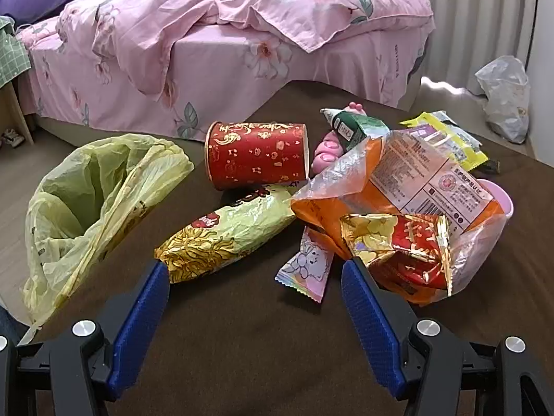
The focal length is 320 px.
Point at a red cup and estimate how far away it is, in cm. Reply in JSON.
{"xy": [244, 154], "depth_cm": 27.2}
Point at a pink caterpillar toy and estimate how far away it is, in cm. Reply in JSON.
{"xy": [328, 151], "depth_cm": 33.8}
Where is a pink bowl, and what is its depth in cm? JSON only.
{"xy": [499, 193], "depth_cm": 22.4}
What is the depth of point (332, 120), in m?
0.345
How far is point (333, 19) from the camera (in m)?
0.469
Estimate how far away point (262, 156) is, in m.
0.271
